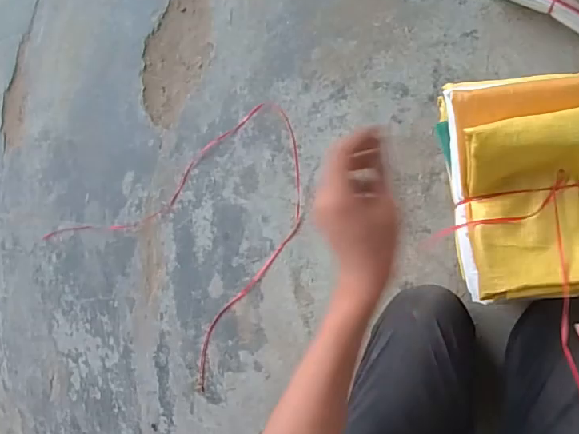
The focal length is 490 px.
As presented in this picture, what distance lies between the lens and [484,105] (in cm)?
50.2

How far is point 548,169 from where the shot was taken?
506mm

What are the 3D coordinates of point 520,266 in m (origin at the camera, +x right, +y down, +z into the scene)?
(0.261, 0.054, 0.510)

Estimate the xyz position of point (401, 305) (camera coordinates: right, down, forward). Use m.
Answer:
(0.151, 0.120, 0.647)

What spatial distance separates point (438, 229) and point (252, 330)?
14.65 inches

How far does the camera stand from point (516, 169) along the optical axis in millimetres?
502

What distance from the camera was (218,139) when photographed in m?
0.902

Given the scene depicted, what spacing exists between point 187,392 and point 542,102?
81.4 centimetres

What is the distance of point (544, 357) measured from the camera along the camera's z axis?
54.9 cm

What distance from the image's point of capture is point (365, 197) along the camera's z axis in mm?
432

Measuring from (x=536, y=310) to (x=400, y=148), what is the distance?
0.330 m

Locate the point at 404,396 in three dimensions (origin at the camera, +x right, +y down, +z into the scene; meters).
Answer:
(0.128, 0.211, 0.540)

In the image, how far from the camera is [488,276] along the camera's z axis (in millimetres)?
516

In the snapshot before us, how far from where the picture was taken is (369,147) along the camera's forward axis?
1.423 ft

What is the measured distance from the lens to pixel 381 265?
440mm
